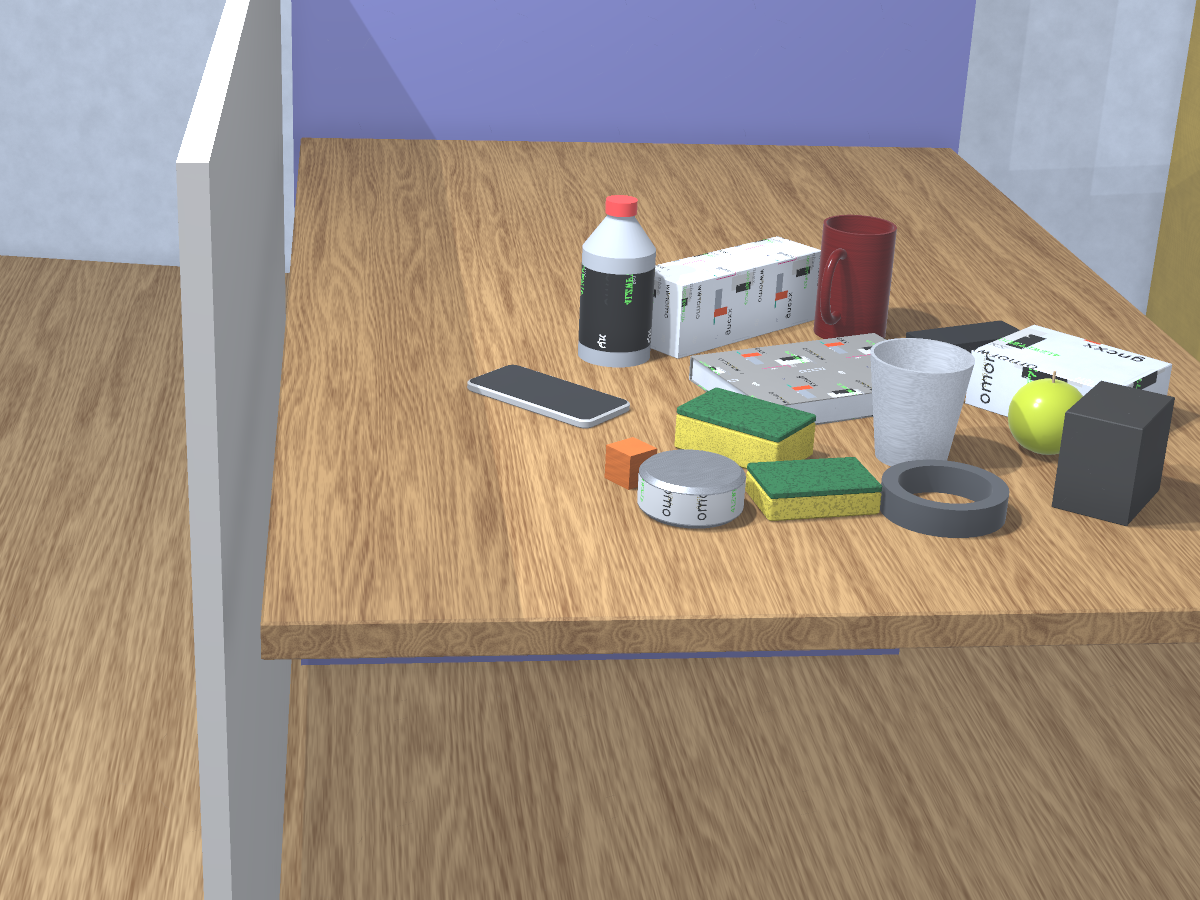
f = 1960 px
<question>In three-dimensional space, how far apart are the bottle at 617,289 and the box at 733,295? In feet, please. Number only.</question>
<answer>0.5</answer>
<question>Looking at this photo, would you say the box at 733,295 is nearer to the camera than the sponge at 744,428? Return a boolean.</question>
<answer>false</answer>
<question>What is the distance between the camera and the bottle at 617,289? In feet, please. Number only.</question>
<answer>6.0</answer>
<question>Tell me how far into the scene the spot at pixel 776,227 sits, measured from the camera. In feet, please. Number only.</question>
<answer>7.7</answer>
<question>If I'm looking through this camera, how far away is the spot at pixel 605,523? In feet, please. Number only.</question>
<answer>5.0</answer>
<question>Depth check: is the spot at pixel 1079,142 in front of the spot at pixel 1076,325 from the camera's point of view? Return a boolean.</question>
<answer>false</answer>
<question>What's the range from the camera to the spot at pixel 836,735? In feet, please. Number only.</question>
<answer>9.3</answer>
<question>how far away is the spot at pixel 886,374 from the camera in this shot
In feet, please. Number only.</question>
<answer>5.3</answer>
